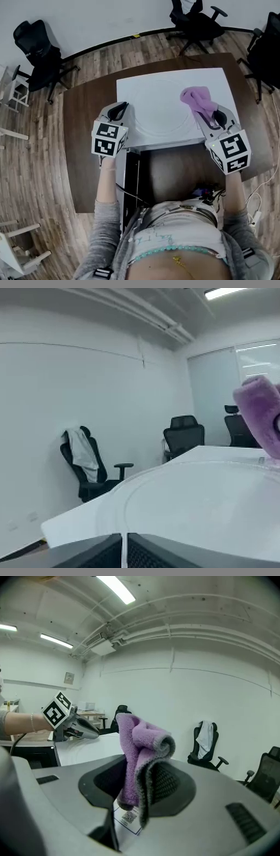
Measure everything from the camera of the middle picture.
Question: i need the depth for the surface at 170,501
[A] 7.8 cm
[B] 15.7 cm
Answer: B

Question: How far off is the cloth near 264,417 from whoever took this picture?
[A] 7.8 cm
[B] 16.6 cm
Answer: B

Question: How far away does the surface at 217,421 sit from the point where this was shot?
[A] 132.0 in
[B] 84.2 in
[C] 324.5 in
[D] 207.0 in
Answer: A

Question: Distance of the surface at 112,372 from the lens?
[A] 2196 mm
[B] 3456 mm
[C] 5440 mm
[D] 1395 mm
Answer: A

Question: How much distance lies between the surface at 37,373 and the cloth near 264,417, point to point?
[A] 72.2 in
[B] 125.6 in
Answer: A

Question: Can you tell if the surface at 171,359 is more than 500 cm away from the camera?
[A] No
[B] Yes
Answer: A

